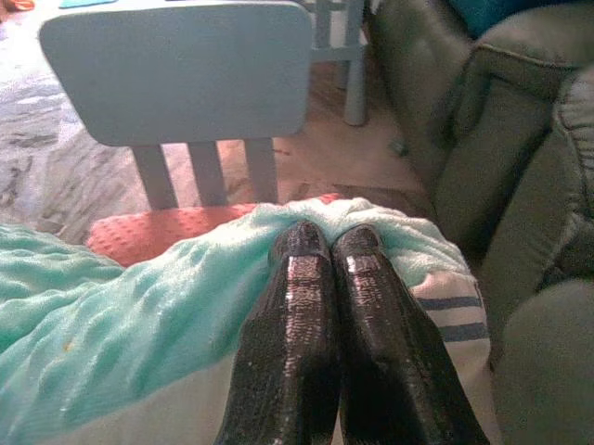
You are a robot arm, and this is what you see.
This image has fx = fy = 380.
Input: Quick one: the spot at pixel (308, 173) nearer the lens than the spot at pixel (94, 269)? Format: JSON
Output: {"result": false}
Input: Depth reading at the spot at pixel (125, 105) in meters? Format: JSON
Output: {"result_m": 0.565}
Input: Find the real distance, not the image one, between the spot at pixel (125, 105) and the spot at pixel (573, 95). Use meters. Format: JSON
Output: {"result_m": 0.620}
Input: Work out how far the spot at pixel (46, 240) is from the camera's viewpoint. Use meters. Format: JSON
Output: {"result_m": 0.235}
